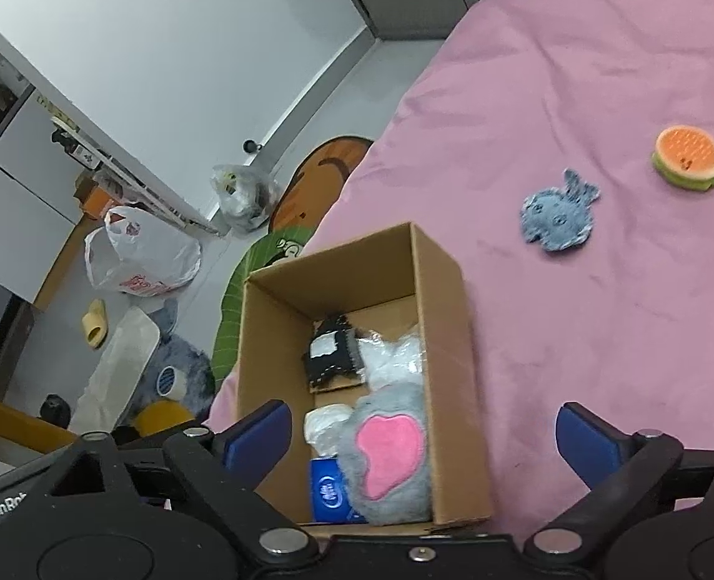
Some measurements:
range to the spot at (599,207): 33.5 cm
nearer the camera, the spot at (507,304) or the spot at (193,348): the spot at (507,304)
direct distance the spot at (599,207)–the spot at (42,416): 193.4 cm
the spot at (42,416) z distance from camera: 148.4 cm
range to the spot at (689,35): 35.3 cm
